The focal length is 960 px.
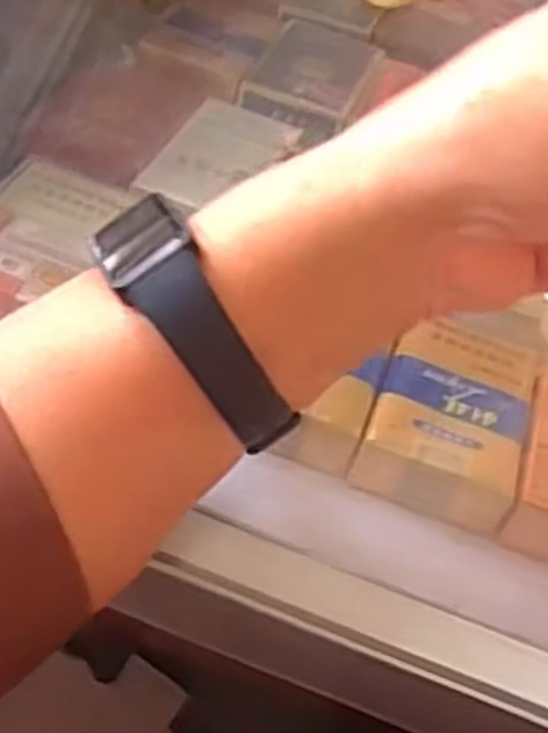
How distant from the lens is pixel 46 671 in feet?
3.524

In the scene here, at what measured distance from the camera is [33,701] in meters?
1.063

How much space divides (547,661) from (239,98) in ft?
1.054

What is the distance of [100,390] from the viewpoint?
235mm

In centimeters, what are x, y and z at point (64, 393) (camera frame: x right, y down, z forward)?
(-5.2, 0.7, 23.3)

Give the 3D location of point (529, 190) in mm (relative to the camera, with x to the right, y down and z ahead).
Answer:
(59, -40, 239)

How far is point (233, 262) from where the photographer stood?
240 millimetres

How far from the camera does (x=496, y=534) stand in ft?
1.083

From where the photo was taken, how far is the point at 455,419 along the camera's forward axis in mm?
342

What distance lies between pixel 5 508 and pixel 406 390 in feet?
0.548

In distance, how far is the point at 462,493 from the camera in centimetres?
32.6

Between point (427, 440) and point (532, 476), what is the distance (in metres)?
0.037

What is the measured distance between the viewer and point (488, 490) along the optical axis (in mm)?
325

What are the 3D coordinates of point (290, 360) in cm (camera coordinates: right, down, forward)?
(0.4, -0.1, 25.3)

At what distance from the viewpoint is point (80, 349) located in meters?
0.237
